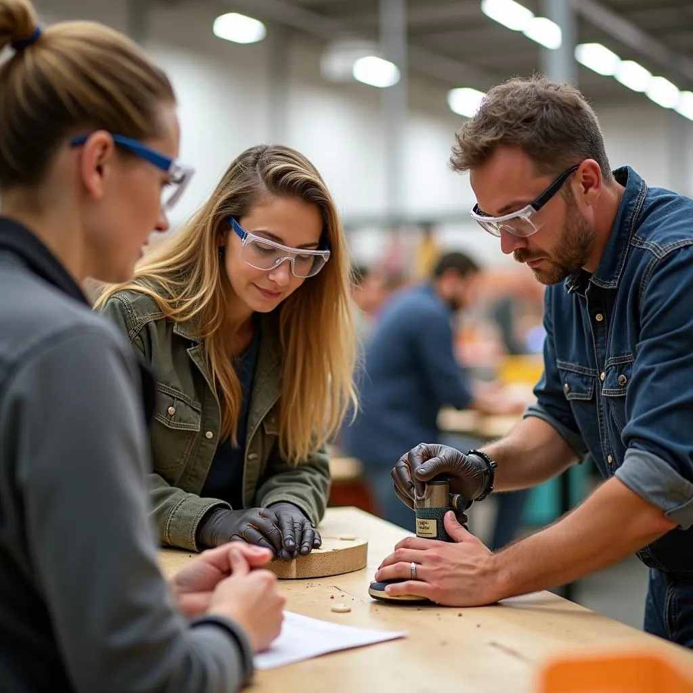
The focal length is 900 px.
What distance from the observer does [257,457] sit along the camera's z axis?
218 centimetres

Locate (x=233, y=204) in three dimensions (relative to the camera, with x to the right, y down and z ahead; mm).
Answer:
(-265, -332, 2098)

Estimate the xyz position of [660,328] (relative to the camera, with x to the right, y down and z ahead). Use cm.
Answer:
(58, -3, 167)

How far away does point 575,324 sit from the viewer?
6.66 ft

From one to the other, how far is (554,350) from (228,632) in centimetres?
127

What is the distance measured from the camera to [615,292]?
1.86m

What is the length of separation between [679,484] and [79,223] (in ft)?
3.57

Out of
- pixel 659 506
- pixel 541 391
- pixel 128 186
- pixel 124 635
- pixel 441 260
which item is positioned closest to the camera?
pixel 124 635

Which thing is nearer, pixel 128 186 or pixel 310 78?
pixel 128 186

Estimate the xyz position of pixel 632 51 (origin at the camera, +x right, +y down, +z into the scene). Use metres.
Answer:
(2.48, -2.56, 7.79)

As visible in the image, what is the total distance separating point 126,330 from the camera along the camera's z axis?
6.44 ft

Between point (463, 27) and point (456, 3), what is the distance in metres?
0.23

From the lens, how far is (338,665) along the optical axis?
133 cm

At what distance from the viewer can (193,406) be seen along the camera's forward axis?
6.66ft

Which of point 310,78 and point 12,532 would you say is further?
point 310,78

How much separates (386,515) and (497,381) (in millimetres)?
2817

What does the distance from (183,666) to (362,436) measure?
3.85 metres

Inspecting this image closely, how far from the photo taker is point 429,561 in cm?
168

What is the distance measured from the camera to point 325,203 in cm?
209

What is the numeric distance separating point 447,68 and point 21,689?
855cm

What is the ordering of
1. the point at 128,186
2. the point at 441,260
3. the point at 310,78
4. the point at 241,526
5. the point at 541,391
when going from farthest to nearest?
the point at 310,78
the point at 441,260
the point at 541,391
the point at 241,526
the point at 128,186

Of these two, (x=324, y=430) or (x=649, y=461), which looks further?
(x=324, y=430)

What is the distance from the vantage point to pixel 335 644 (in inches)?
55.4
